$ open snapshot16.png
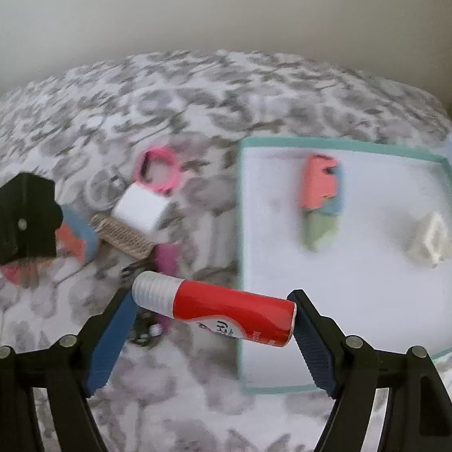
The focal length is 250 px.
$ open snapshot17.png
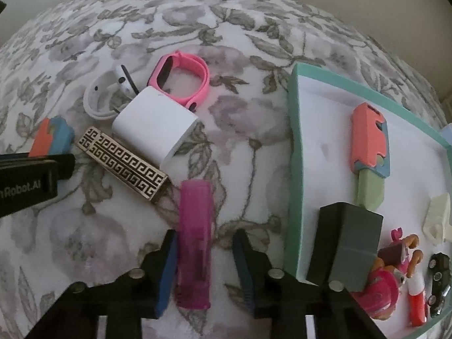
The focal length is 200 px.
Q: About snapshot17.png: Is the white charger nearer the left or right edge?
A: left
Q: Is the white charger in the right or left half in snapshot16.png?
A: left
